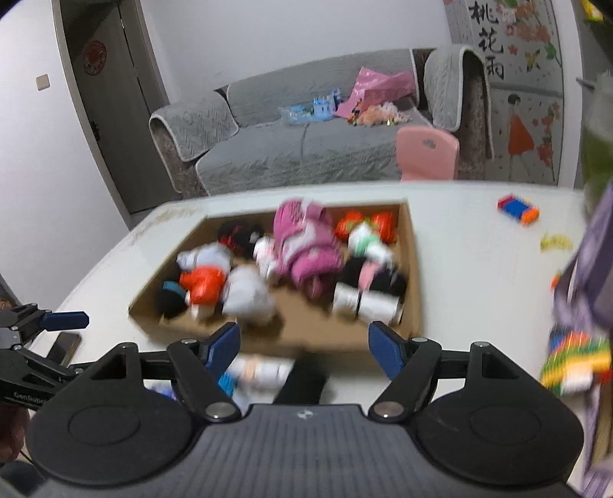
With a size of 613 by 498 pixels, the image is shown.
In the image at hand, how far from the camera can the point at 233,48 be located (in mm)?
1460

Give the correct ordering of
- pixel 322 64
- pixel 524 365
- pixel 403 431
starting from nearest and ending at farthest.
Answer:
pixel 403 431
pixel 524 365
pixel 322 64

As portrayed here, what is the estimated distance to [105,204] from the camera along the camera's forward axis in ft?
4.497

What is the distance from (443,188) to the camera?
456 mm

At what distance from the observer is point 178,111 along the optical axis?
1.241 m

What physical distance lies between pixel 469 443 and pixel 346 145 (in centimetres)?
115.7

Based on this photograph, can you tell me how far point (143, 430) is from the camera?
4.4 cm

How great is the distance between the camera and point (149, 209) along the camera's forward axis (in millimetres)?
2347

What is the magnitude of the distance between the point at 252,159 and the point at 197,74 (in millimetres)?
1087

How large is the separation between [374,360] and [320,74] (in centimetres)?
162.2

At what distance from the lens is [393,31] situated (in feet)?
3.876

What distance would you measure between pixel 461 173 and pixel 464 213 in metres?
0.797

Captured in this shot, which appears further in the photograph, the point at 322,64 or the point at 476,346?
the point at 322,64

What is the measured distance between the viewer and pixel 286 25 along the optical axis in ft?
4.278

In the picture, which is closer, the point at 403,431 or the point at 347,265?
the point at 403,431

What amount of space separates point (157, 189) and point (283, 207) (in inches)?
89.53

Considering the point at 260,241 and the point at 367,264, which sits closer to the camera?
the point at 367,264

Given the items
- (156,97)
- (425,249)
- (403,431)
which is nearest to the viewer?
(403,431)

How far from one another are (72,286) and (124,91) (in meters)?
1.572

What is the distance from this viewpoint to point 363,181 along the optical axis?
3.699ft

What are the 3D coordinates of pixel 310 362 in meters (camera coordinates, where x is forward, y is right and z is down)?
(0.236, 0.006, 0.088)

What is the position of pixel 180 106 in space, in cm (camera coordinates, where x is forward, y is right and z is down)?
(126.6, -65.9, -82.6)

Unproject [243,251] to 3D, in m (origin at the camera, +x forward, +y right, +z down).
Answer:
(0.390, -0.084, -0.013)
